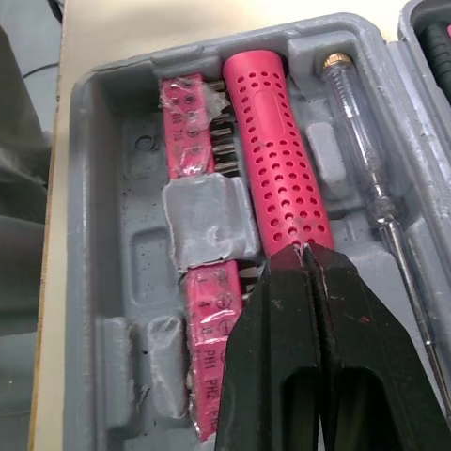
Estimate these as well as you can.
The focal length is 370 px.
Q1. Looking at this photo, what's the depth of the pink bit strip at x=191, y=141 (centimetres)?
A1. Looks like 13.0 centimetres.

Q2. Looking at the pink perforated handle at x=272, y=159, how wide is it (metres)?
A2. 0.021 metres, roughly.

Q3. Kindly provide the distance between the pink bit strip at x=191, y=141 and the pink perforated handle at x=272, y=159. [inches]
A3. The distance is about 1.2 inches.

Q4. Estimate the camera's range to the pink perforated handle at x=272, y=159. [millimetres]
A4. About 124 millimetres from the camera.

